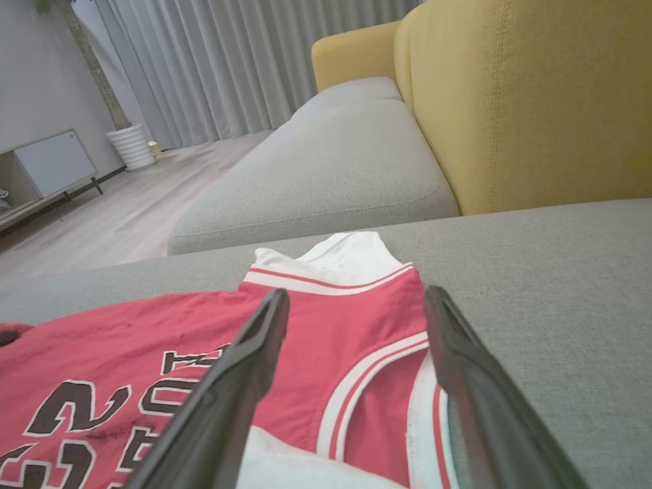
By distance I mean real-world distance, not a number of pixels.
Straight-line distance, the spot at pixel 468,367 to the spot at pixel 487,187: 0.48 metres.
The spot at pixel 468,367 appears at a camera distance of 0.07 metres.
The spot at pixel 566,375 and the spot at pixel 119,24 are 4.61 metres apart.
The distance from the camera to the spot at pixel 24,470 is 0.20 metres.
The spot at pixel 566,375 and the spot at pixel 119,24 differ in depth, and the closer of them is the spot at pixel 566,375.
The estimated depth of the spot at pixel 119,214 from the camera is 2.16 metres.
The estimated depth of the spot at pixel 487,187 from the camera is 0.49 metres.
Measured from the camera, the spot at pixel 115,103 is 3.19 metres away.
